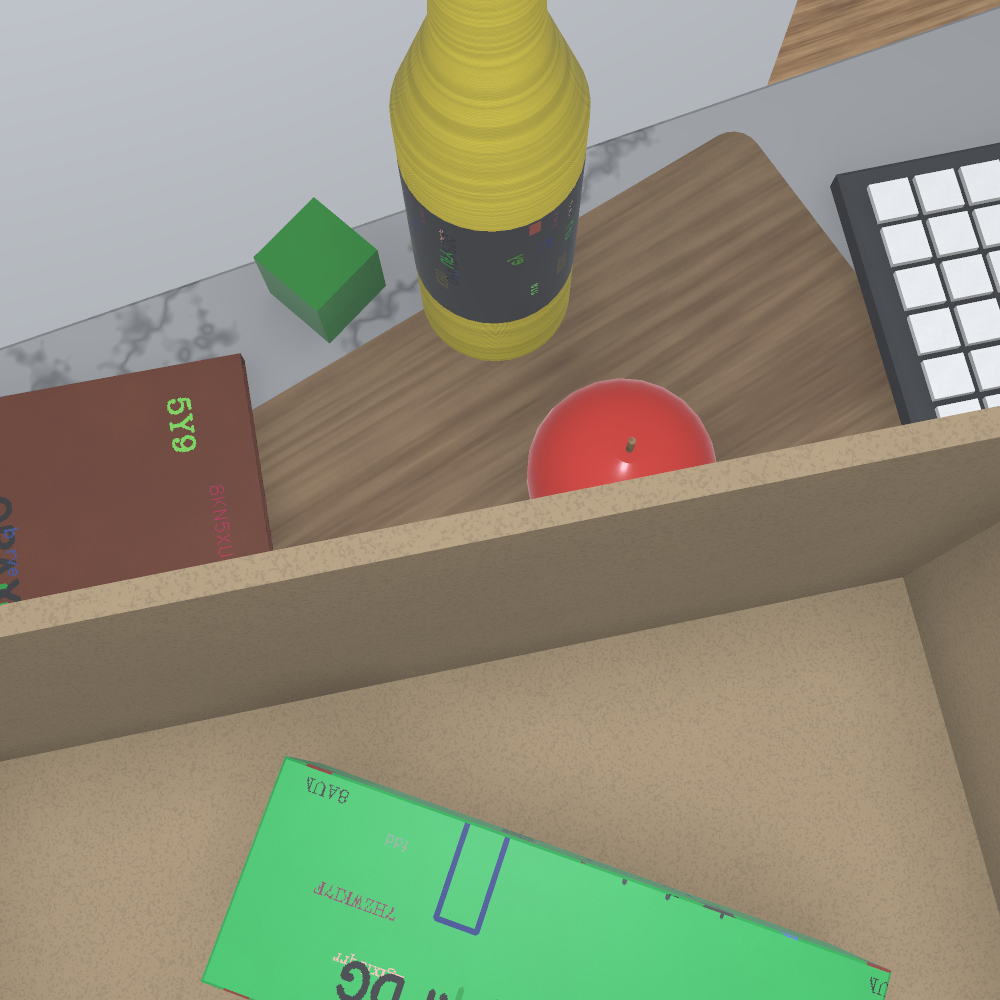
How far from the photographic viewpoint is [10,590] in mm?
462

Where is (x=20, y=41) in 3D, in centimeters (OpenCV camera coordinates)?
(-28.1, -26.9, 72.2)

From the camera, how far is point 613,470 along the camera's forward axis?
0.416 m

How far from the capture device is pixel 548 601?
1.138ft

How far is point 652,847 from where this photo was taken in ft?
1.458

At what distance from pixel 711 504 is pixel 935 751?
0.240 meters

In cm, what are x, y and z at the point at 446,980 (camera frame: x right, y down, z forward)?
(-1.6, 14.2, 36.4)

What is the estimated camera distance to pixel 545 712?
0.456 m

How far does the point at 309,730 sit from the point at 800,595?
0.620ft

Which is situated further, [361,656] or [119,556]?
[119,556]

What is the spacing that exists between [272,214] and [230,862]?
0.677 meters

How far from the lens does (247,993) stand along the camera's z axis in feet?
1.194

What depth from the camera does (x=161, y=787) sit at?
17.75 inches

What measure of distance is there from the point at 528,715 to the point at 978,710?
157 millimetres

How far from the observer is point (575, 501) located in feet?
0.827

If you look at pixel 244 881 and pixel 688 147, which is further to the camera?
pixel 688 147

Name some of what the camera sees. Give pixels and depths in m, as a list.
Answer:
- cube (321,269): 0.467 m

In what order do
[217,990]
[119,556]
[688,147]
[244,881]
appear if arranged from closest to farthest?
[244,881] < [217,990] < [119,556] < [688,147]
